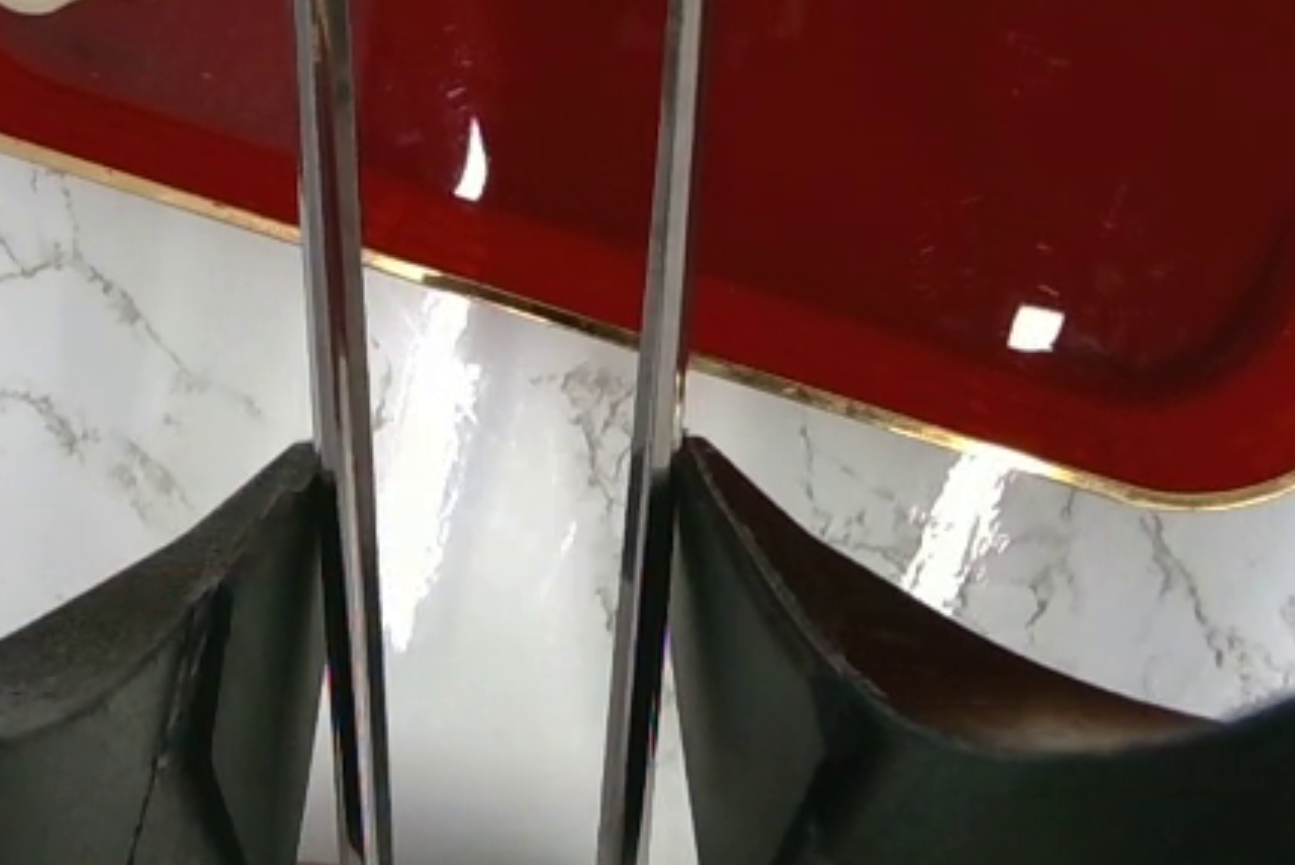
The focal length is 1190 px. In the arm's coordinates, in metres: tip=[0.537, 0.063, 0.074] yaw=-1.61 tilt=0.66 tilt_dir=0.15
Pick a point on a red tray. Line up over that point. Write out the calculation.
Red tray: pixel (1087, 34)
Where the gripper would land: (546, 355)
Gap right in the picture ≈ 0.081 m
Gap up in the picture ≈ 0.052 m
Picture right, in the arm's axes = (cos(yaw), sin(yaw)) = (cos(-1.61), sin(-1.61)) = (-0.039, -0.999)
Picture up, in the arm's axes = (-sin(yaw), cos(yaw)) = (0.999, -0.039)
Move = gap right × picture right + gap up × picture up = 0.081 × (-0.039, -0.999) + 0.052 × (0.999, -0.039) = (0.049, -0.083) m
New position = tip + move = (0.537, 0.063) + (0.049, -0.083) = (0.586, -0.020) m
Length of the move = √(0.049² + (-0.083)²) = 0.096 m
Lined up before the move (within 0.02 m)? 0.096 ≥ 0.02, so no
